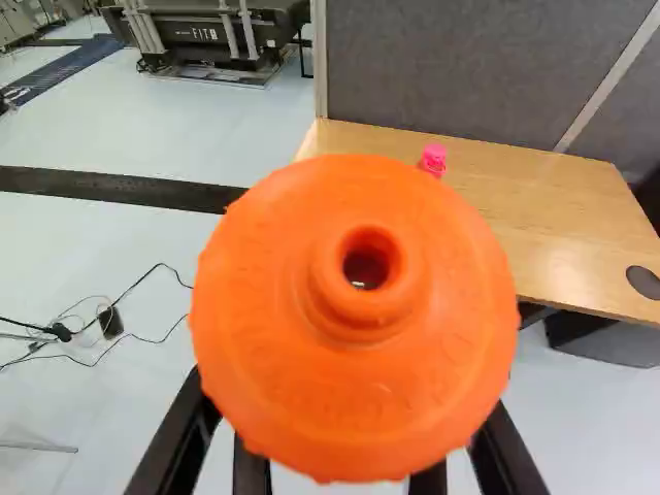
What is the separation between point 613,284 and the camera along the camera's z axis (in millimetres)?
554

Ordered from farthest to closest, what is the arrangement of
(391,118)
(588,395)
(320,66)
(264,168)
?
(264,168) > (588,395) > (391,118) > (320,66)

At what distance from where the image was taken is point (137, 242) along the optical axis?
4.899 ft

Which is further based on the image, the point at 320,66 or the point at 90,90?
the point at 90,90

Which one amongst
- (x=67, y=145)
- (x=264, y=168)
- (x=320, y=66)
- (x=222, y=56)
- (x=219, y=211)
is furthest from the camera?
(x=222, y=56)

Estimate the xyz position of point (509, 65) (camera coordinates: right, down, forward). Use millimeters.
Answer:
(509, -568, 714)

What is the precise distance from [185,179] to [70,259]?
2.741 ft

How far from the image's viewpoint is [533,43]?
0.663 metres

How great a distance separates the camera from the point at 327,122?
931 mm

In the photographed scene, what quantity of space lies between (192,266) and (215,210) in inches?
17.45

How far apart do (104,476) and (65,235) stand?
1424 mm

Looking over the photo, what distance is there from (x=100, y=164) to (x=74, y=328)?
142.7 centimetres

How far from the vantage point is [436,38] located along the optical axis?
2.309 ft

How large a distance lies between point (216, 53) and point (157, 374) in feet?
10.028

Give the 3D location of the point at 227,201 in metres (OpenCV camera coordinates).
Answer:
(-0.761, -0.379, 1.679)

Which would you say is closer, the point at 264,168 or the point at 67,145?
the point at 264,168

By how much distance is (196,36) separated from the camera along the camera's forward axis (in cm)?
239.9

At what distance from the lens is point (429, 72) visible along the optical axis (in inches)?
30.47

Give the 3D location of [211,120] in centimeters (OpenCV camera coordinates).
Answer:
(-117.9, -127.4, 227.8)

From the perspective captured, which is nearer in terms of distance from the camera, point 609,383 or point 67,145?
point 609,383

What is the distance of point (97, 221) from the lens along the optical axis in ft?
5.201

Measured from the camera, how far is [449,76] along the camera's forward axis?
769 millimetres

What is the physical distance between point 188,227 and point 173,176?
56.2cm
